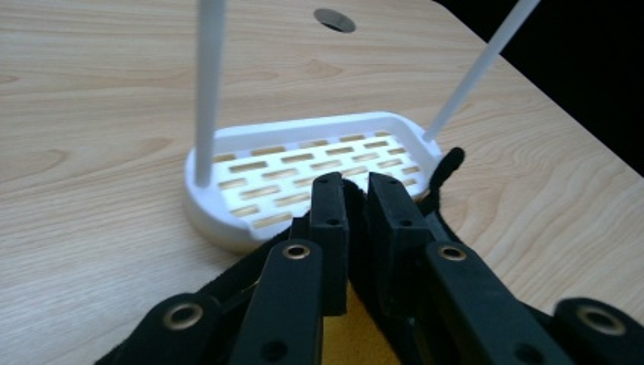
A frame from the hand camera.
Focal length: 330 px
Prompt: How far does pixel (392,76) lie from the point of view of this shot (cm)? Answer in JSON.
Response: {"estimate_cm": 32.6}

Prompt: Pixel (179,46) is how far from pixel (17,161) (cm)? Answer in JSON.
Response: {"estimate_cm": 13.9}

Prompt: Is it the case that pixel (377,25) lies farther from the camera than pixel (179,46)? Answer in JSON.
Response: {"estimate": true}

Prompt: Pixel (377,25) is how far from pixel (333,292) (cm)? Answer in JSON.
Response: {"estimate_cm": 38.8}

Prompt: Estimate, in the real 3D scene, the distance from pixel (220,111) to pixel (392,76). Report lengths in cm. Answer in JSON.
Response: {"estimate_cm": 18.1}

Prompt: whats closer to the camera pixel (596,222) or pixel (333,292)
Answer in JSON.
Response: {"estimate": "pixel (333,292)"}

